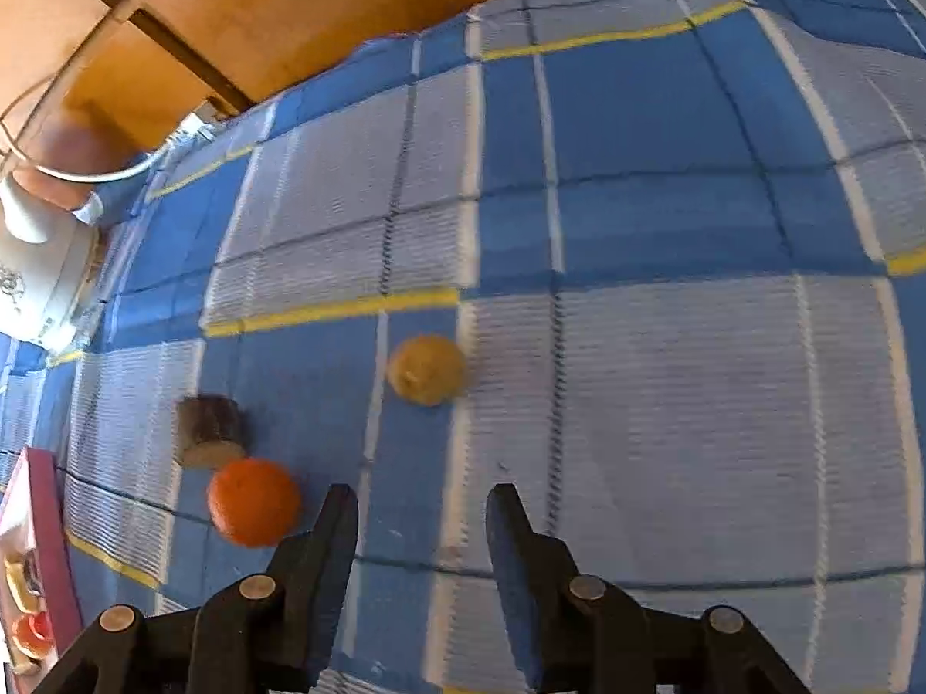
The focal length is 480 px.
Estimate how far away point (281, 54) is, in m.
0.321
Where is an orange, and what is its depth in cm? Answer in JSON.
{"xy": [252, 494], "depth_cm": 17.5}
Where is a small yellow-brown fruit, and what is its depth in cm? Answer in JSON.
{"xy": [429, 365], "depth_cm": 16.8}
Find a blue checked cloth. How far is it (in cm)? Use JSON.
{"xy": [724, 226], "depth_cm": 14.7}
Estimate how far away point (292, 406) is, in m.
0.217
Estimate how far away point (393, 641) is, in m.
0.158
